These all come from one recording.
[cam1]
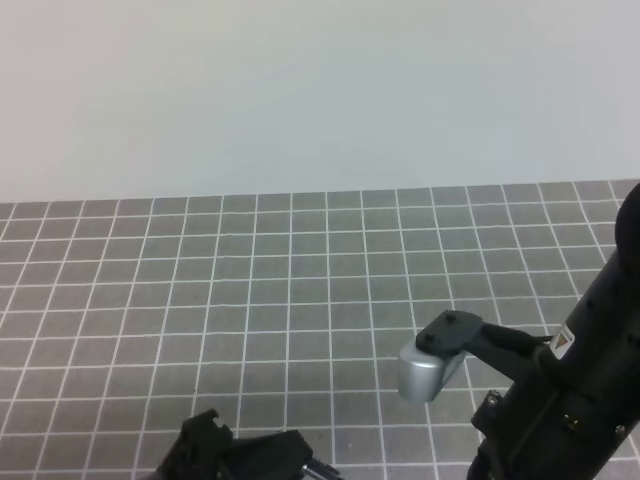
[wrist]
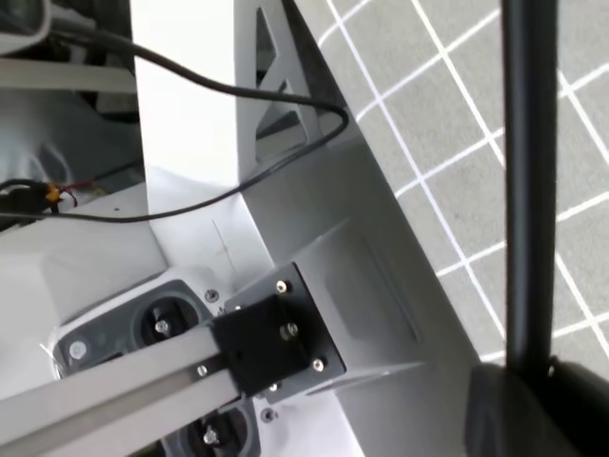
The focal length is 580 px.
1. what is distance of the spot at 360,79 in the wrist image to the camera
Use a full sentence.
The spot at 360,79 in the wrist image has a depth from the camera of 311 mm.
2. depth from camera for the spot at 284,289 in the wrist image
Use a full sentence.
The spot at 284,289 in the wrist image lies at roughly 344 mm from the camera.
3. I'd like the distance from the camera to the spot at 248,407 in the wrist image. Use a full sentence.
Along the camera's viewing axis, the spot at 248,407 in the wrist image is 437 mm out.
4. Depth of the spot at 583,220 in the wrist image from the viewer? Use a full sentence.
The distance between the camera and the spot at 583,220 in the wrist image comes out to 258 mm.
